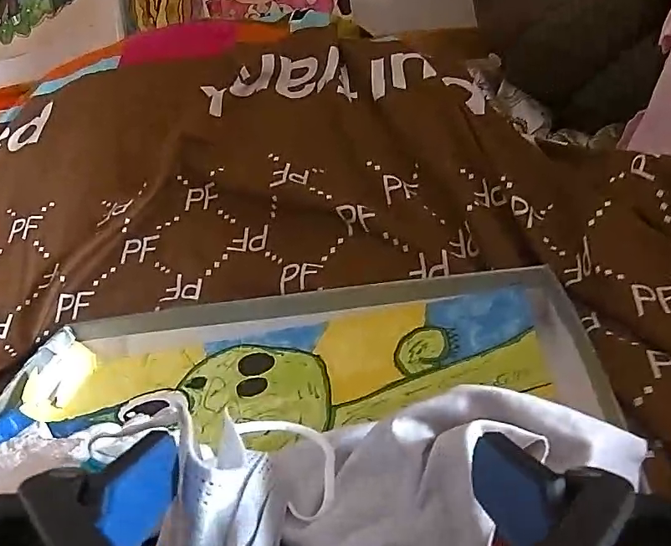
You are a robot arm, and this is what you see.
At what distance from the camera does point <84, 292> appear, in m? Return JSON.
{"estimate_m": 0.50}
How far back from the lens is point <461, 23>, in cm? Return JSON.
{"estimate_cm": 101}
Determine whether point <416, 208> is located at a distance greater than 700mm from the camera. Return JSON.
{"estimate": false}
